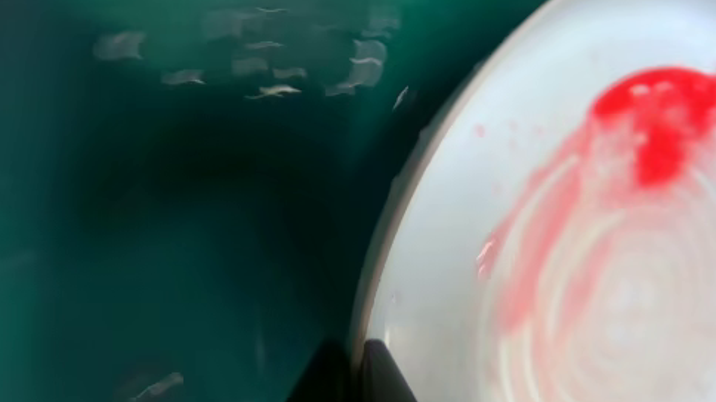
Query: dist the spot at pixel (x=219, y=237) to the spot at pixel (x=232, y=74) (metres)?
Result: 0.044
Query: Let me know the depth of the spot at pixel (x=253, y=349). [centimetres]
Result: 14.3
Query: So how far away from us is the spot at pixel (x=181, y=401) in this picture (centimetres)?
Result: 14.2
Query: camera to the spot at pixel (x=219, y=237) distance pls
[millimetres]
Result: 133
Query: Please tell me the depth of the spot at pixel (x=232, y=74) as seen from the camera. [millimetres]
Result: 124
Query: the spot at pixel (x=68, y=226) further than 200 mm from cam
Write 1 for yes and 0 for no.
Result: 0
